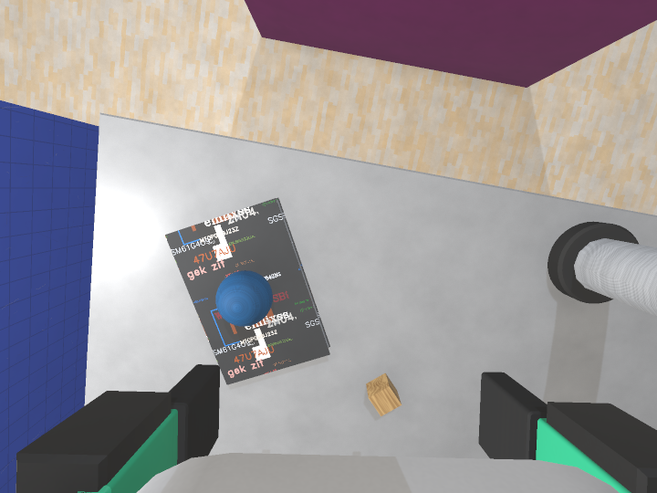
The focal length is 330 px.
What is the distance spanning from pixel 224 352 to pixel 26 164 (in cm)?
58.3

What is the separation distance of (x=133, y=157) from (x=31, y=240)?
49.5 centimetres

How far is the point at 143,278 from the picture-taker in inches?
15.13

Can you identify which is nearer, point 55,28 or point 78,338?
point 78,338

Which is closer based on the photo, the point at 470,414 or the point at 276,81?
the point at 470,414

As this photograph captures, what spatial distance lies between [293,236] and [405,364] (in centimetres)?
20.7

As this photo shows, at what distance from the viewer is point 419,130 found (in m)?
0.960

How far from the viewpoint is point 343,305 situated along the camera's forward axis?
386mm

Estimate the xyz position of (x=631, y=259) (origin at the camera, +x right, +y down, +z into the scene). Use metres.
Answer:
(0.271, 0.012, 0.293)

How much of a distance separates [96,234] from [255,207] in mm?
194

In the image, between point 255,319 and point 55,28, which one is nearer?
point 255,319

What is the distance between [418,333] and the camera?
1.284ft

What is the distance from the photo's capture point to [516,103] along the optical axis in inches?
37.14

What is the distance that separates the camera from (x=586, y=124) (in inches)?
37.42

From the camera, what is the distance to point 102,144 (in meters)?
0.358

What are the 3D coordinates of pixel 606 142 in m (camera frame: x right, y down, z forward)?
(0.814, -0.304, 0.959)

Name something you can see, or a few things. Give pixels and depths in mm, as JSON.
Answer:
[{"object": "book", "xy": [268, 256], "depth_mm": 357}, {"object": "cube", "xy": [383, 394], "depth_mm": 375}, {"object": "ball", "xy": [244, 298], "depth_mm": 308}]

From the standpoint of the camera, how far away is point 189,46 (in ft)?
3.047
